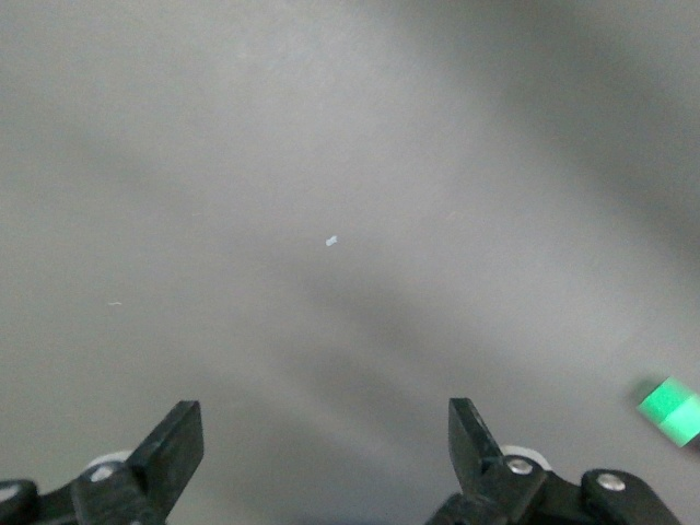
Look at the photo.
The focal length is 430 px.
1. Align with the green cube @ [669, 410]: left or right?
Right, that's it.
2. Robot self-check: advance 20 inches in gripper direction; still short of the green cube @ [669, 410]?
no
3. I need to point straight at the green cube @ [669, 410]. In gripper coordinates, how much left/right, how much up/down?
You'd move 13.2 inches to the right and 4.3 inches down.
